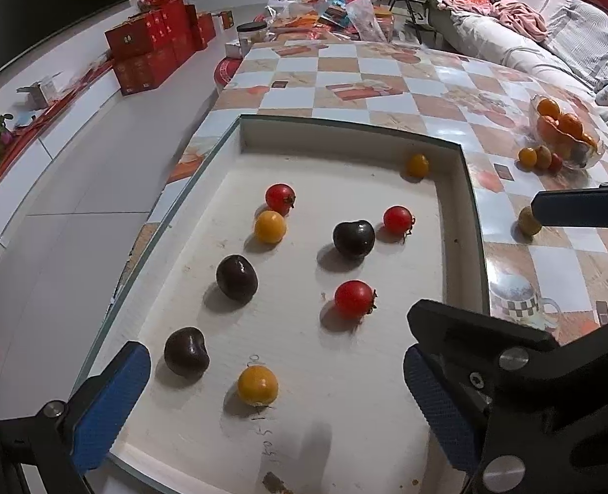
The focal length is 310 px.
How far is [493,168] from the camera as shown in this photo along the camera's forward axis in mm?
272

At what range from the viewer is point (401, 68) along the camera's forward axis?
419 mm

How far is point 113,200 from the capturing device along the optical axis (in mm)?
1105

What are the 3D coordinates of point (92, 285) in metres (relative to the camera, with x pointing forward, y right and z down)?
(0.869, -0.726, 0.128)

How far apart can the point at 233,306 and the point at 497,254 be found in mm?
204

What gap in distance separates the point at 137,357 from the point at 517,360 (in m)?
0.110

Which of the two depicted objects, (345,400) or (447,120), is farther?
(447,120)

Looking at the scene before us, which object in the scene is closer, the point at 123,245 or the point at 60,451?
the point at 60,451

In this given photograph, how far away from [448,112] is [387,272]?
0.881 ft

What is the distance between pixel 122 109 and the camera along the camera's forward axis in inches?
64.63

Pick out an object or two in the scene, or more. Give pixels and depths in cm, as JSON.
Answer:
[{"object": "shallow white tray", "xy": [453, 150], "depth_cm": 23.9}]

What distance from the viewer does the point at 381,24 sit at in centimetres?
80.1

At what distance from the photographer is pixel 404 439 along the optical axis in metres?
0.135

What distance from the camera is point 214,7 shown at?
10.600ft

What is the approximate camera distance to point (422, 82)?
15.35 inches

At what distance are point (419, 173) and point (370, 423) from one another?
8.02 inches

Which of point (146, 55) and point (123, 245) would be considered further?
point (146, 55)

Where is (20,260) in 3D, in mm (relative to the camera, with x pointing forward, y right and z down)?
(929, -1262, 48)
